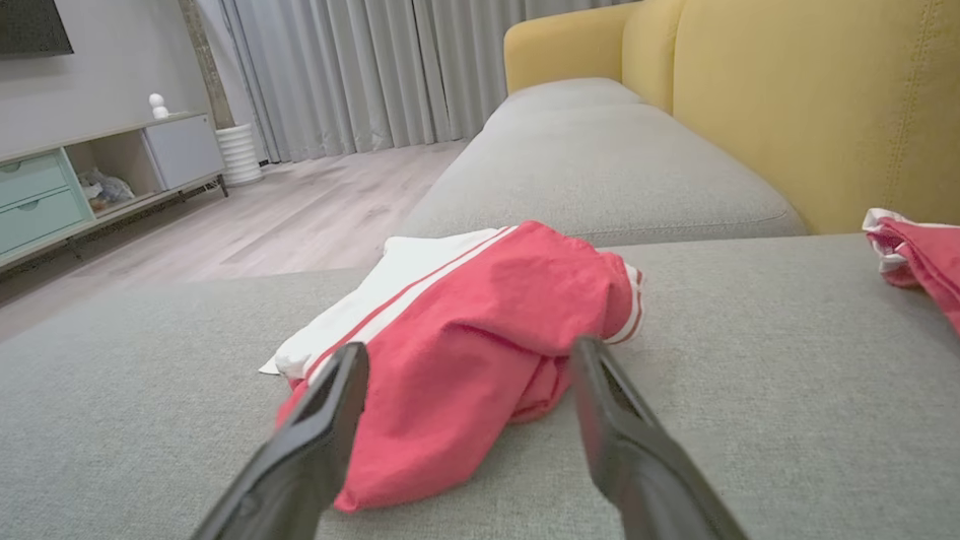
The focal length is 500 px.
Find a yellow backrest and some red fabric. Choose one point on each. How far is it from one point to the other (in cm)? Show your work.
Yellow backrest: pixel (892, 46), depth: about 48.2 cm
Red fabric: pixel (468, 353), depth: about 22.4 cm
Difference in the image plane: about 51.5 cm
Depth difference = 48.2 - 22.4 = 25.8 cm
Straight-line distance = sqrt(difference in the image plane^2 + depth difference^2) = sqrt(51.5^2 + 25.8^2) = 57.6 cm
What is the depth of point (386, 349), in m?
0.244
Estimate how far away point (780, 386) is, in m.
0.253
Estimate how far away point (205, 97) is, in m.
3.336
